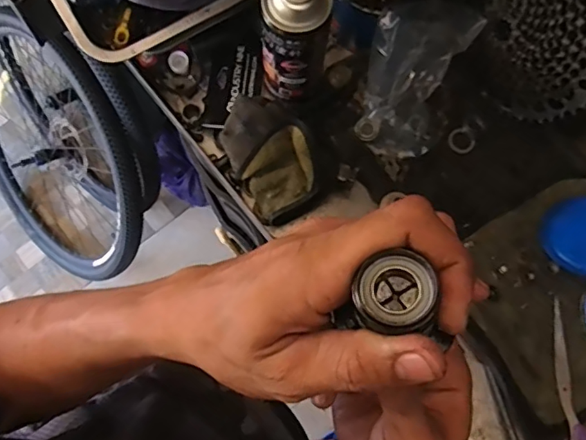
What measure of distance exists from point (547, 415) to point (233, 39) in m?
0.541

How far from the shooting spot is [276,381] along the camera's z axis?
199 millimetres

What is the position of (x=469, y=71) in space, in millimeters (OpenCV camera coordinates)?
(213, -178, 623)

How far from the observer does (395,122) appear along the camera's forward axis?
56.6 cm

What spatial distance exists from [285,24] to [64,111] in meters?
0.924

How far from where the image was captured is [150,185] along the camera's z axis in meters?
1.136

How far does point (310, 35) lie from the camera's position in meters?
0.469

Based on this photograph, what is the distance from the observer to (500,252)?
570 mm

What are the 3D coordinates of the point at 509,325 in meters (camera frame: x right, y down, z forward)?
(0.233, 0.113, 0.556)

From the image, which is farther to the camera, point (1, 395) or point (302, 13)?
point (302, 13)

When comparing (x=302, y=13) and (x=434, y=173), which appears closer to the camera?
(x=302, y=13)

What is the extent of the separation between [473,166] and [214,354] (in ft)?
1.528

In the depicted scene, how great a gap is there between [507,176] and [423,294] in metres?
0.474

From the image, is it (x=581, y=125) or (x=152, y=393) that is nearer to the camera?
(x=152, y=393)

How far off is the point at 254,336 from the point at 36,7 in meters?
0.866

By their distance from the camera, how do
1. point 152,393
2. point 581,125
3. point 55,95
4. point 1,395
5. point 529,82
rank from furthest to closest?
point 55,95 > point 581,125 > point 529,82 > point 152,393 > point 1,395

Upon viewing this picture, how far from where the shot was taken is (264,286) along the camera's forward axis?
0.636 ft

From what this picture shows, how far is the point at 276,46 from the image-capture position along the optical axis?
48.5 centimetres

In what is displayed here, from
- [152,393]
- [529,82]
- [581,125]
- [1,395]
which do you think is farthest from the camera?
[581,125]

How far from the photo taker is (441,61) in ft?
1.818

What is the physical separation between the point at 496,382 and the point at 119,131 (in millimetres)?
838

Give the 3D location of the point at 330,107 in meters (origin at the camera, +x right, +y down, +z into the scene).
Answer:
(0.044, -0.128, 0.594)

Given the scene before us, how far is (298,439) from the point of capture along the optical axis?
1.788 ft
